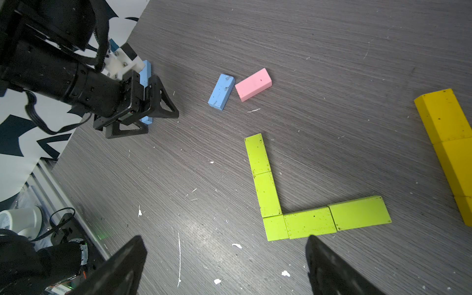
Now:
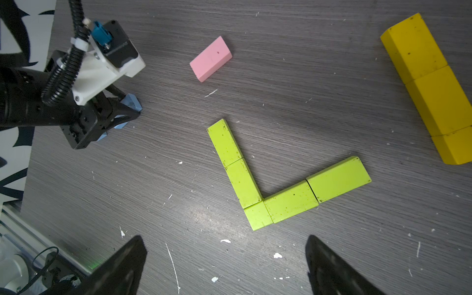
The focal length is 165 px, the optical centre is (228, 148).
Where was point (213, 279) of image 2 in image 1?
[216, 281]
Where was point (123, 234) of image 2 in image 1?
[140, 213]
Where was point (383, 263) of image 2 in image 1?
out of view
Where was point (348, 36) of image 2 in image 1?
[385, 93]
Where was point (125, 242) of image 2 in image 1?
[139, 221]
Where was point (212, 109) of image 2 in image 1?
[251, 124]
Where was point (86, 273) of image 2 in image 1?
[94, 242]
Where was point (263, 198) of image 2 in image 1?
[283, 213]
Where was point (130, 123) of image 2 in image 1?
[176, 118]
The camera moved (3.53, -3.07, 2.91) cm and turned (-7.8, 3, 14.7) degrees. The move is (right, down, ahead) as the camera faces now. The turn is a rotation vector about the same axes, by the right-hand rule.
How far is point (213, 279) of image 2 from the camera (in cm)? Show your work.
Same point in image 1: (216, 281)
Lens distortion: small, but non-square pixels can throw off triangulation
Depth: about 25.8 cm
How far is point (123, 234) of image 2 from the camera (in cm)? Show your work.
Same point in image 1: (140, 213)
Lens distortion: small, but non-square pixels can throw off triangulation
Depth: about 31.6 cm
